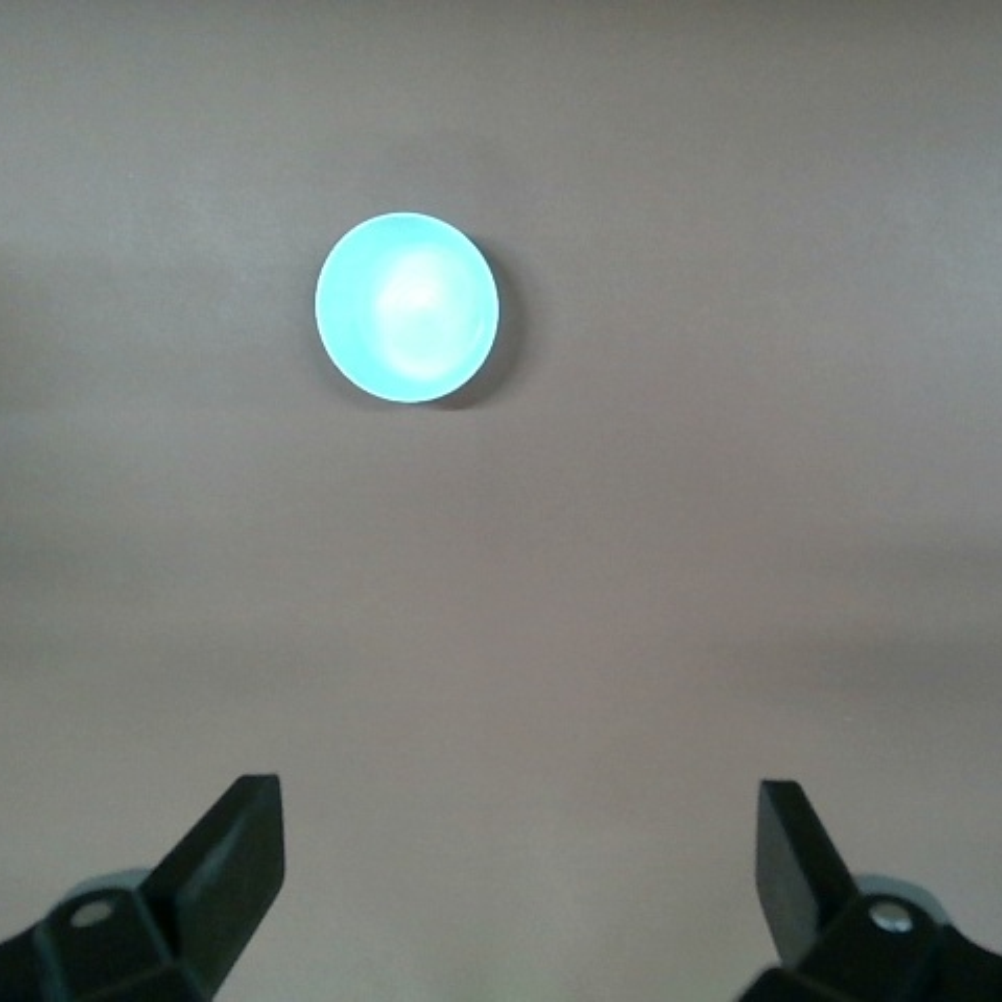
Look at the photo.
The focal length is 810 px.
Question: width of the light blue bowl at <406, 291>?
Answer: Roughly 0.119 m.

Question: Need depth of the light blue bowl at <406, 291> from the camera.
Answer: Roughly 0.551 m.

